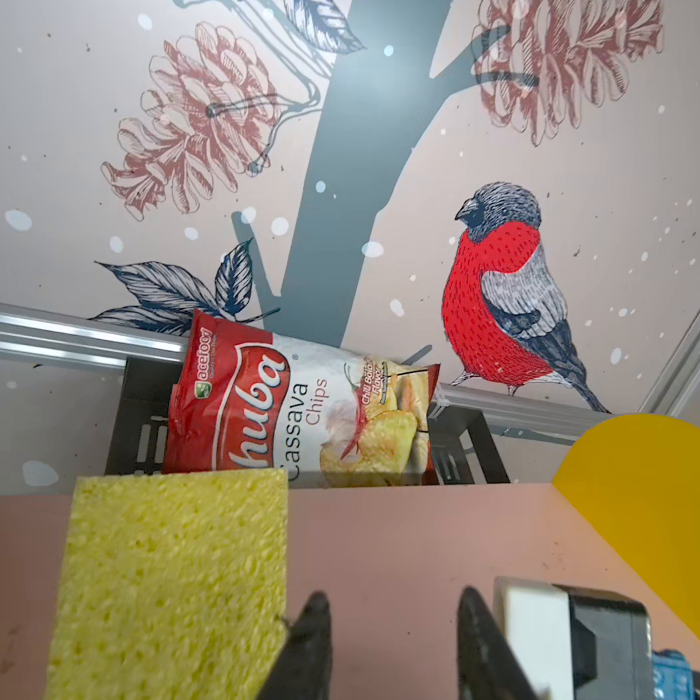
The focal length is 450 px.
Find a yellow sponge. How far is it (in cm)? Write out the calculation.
Location: (174, 569)
Endpoints: (57, 613), (280, 616)
Size in the image = sqrt((280 - 57)^2 + (616 - 613)^2) = 223 px
Physical size: about 7.3 cm
Depth = focal length * physical size / size in the image = 450 * 7.3 / 223 = 14.7 cm
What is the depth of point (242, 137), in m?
0.41
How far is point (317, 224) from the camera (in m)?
0.47
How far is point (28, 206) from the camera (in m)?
0.37
